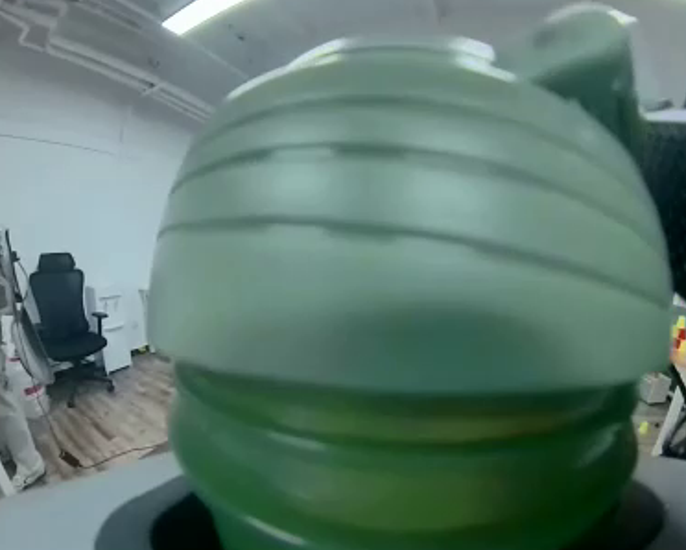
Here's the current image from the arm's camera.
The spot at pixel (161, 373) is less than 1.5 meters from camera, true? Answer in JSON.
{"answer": false}
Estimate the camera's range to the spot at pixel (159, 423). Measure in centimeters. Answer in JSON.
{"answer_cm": 170.7}
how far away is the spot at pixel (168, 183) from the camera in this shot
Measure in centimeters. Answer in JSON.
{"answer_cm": 317.2}
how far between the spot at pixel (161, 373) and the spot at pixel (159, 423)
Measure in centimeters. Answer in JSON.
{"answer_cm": 96.0}
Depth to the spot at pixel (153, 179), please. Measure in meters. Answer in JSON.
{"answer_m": 2.989}
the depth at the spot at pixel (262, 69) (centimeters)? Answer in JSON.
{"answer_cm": 349.6}
